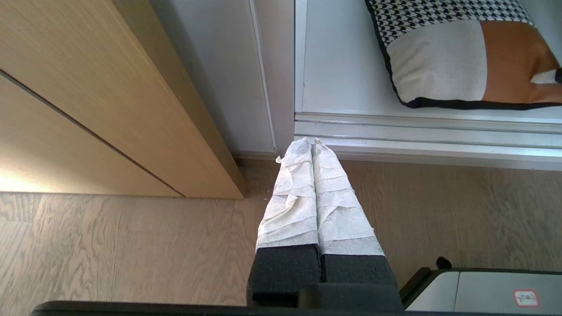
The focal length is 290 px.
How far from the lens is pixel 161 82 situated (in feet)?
0.93

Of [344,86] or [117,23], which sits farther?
[344,86]

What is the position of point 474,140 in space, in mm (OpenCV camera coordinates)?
(481, -55, 710)

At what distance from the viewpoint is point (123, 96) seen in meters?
0.31

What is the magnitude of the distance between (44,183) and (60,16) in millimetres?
608

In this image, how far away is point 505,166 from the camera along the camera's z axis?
2.453 ft

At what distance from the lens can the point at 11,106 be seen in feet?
1.12

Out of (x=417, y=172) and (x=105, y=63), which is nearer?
(x=105, y=63)

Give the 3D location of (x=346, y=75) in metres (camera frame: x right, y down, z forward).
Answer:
(0.176, -0.241, 0.786)

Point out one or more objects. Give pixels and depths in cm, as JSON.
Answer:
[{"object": "light wooden door", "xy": [87, 88], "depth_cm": 30.0}]

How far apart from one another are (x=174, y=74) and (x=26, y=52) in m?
0.12

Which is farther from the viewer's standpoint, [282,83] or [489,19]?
[489,19]

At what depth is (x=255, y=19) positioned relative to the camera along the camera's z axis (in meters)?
0.35

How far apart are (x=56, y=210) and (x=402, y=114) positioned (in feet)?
3.05

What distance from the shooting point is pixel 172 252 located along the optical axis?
0.70m

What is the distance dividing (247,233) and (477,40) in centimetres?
70.7

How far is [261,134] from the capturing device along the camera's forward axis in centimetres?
63.6

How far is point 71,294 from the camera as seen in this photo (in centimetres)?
67.8
